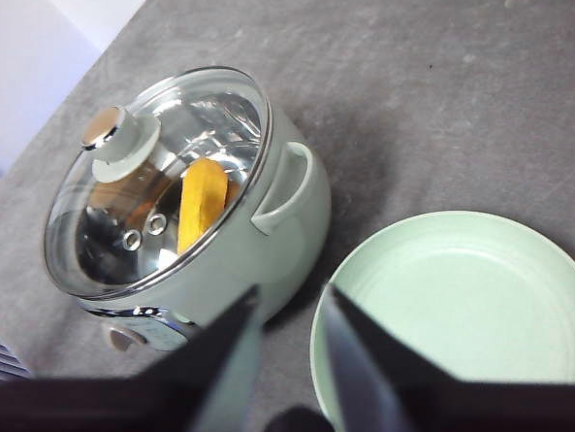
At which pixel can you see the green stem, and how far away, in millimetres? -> I can't find the green stem in this picture.
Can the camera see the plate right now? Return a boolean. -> true
